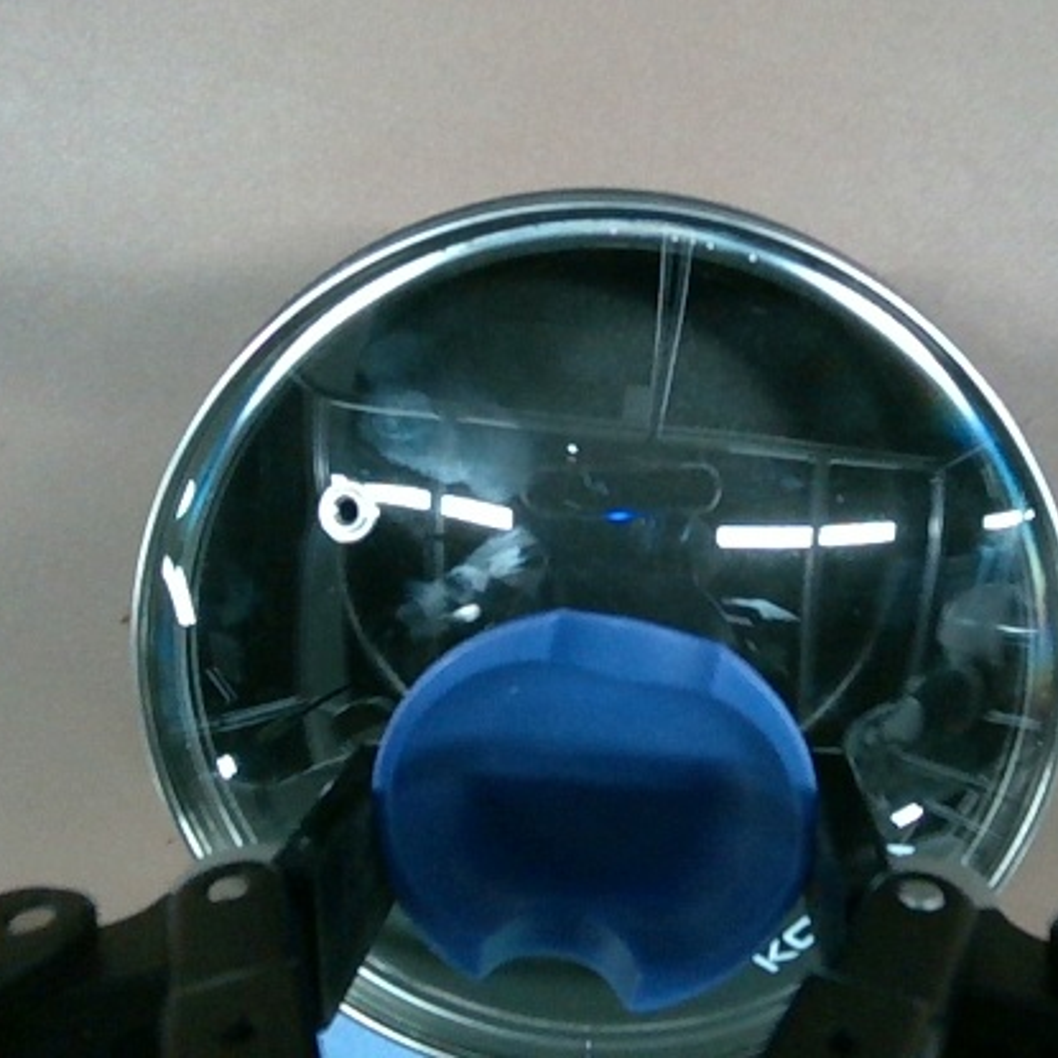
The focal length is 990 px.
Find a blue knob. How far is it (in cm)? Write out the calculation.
Position in the image: (592, 817)
Edge pixels: (376, 758), (811, 855)
Apparent size = √((811 - 376)² + (855 - 758)²) = 446 px
Physical size ≈ 6.0 cm
Depth = focal length · physical size / apparent size = 990 · 6.0 / 446 = 13.3 cm
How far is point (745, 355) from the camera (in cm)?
18.5
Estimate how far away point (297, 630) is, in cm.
18.8
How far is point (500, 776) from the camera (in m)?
0.135
